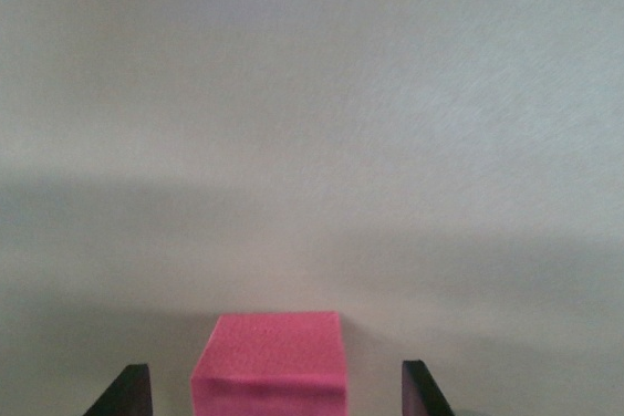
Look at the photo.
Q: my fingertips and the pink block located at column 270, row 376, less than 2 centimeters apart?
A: Yes.
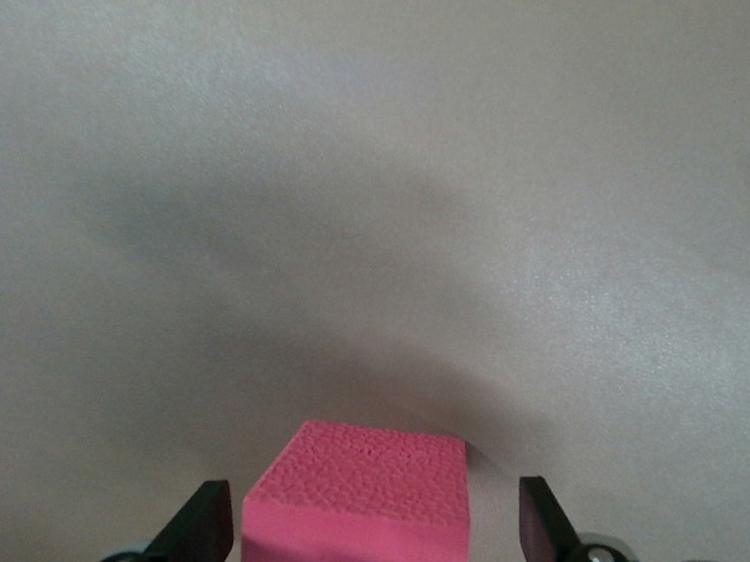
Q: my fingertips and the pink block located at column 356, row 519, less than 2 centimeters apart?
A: No.
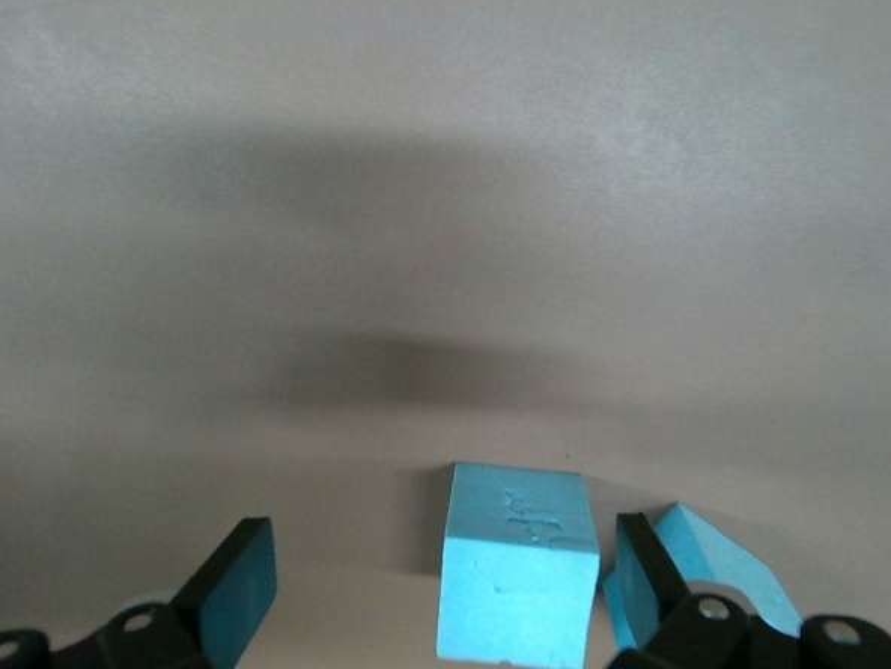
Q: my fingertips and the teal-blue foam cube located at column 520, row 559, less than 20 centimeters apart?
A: Yes.
